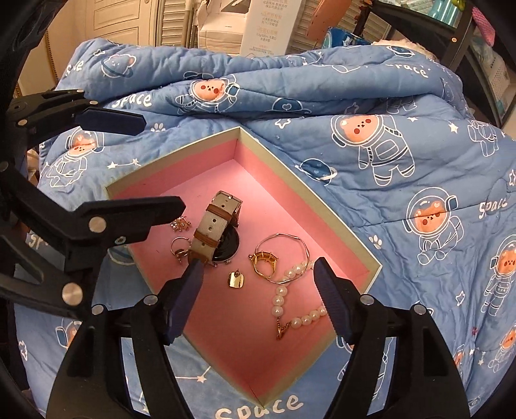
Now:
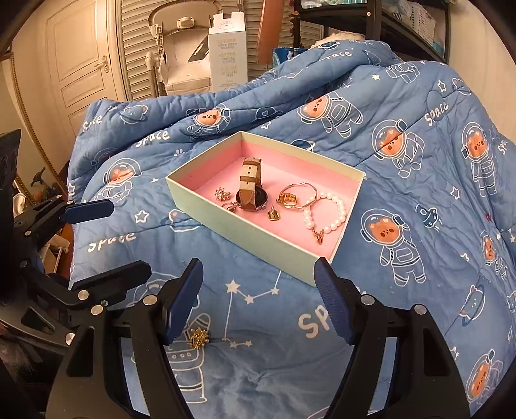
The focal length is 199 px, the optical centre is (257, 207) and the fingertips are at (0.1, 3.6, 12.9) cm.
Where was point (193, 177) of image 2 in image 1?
[147, 184]
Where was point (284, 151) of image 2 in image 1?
[287, 180]
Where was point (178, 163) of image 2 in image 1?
[145, 148]
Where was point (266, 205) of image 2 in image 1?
[232, 259]
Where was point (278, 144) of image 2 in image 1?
[283, 169]
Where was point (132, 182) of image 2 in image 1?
[88, 160]
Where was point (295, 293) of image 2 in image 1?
[222, 388]
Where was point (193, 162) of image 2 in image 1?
[152, 166]
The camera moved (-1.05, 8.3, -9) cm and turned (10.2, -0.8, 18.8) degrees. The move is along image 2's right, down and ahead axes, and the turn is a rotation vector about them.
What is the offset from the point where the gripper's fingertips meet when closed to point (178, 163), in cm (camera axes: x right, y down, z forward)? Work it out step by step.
In image 1: (145, 148)
Lens distortion: large, but it has little effect on this depth
Without the rotation = (145, 148) rotated by (-10.2, 0.8, -18.8) degrees = (144, 222)
Disparity in y = 222 − 163 = 59 px
Pixels from centre = 222 − 207 = 15 px
Depth = (focal length × move down − pixels from centre × move ahead) / disparity = (199 × 8.3 − 15 × (-9)) / 59 = (1651.7 − (-135)) / 59 = 1786.7 / 59 = 30.3 cm
Right of the camera ≈ -13.0 cm
Down from the camera ≈ -7.2 cm
From the fingertips = (right, down, depth) − fingertips = (-13.0, -7.2, 30.3) − (0.1, 3.6, 12.9) = (-13.1, -10.8, 17.4) cm
Between the fingers? no
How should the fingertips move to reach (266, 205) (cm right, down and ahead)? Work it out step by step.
In image 1: (232, 259)
Lens distortion: small
Without the rotation = (232, 259) rotated by (-10.2, 0.8, -18.8) degrees = (258, 304)
Disparity in y = 304 − 205 = 99 px
Pixels from centre = 304 − 207 = 97 px
Depth = (focal length × move down − pixels from centre × move ahead) / disparity = (199 × 8.3 − 97 × (-9)) / 99 = (1651.7 − (-873)) / 99 = 2524.7 / 99 = 25.5 cm
Right of the camera = (x − centre x) × depth / focal length = (266 − 257) × 25.5 / 199 = 1.2 cm
Down from the camera = (y − centre y) × depth / focal length = (205 − 207) × 25.5 / 199 = -0.3 cm
From the fingertips = (right, down, depth) − fingertips = (1.2, -0.3, 25.5) − (0.1, 3.6, 12.9) = (1.1, -3.9, 12.6) cm
Between the fingers? no
